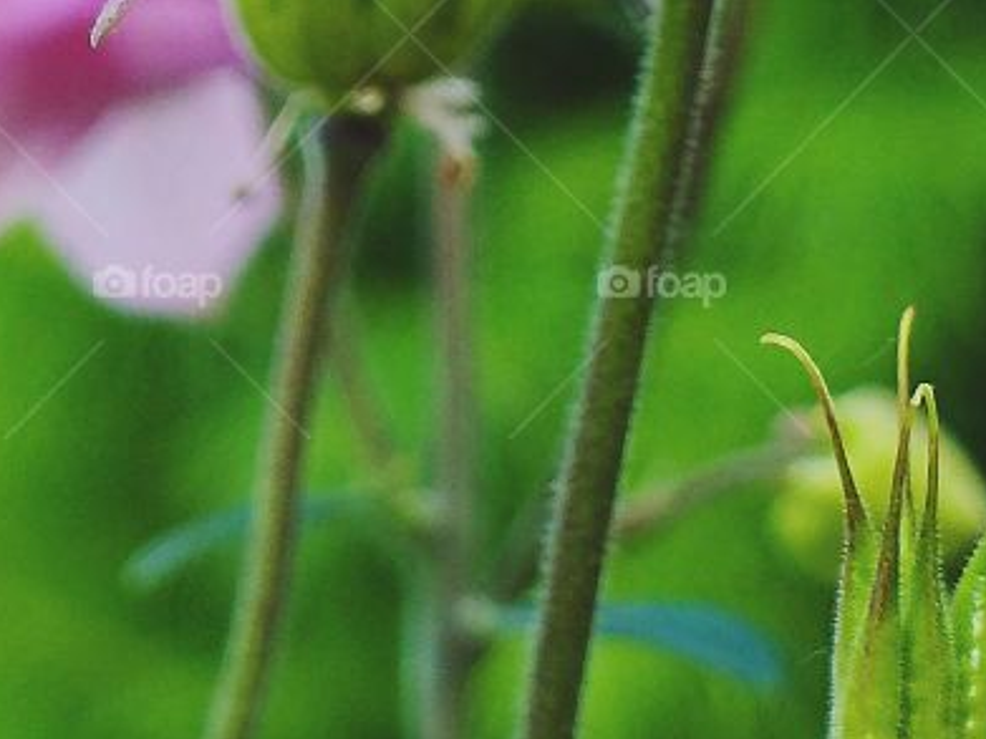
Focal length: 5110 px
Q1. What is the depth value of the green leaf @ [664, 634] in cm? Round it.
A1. 30

